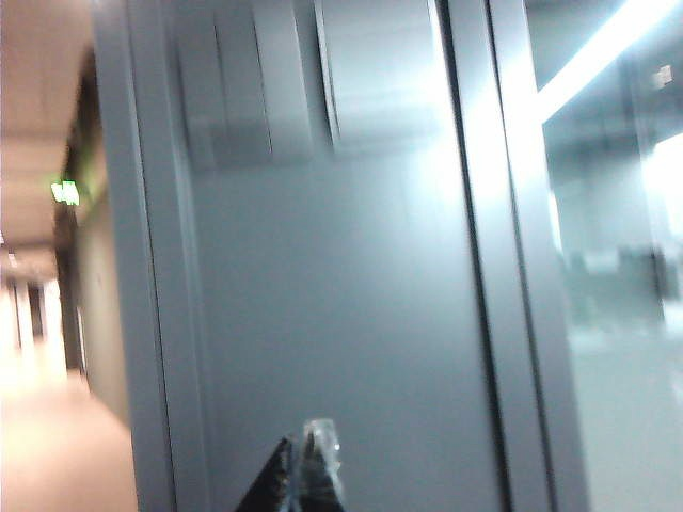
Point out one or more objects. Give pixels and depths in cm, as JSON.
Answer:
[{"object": "grey wall panel", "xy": [342, 321], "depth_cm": 34.7}, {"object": "wider plate", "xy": [379, 69], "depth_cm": 36.1}]

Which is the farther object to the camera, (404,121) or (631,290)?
(631,290)

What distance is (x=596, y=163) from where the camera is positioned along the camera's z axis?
2715 millimetres

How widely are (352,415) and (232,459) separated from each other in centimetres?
8.9

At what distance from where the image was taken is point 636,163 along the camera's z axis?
2.698 meters

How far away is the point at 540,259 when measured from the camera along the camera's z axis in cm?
34.1

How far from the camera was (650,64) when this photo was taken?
2.693 metres

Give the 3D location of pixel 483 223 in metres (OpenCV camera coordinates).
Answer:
(0.097, -0.022, 0.346)

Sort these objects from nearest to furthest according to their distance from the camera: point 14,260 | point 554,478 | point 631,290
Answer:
point 554,478 < point 631,290 < point 14,260

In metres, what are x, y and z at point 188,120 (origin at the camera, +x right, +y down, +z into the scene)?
(-0.117, -0.099, 0.356)

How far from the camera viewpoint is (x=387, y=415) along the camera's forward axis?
0.342 m

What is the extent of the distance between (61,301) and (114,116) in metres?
5.220

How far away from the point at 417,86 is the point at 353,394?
8.92 inches

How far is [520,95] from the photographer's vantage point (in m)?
0.350

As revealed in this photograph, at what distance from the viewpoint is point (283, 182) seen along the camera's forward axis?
0.355 metres

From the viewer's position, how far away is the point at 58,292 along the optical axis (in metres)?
4.801

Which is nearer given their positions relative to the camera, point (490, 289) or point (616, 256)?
point (490, 289)

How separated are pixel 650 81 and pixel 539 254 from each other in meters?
2.975
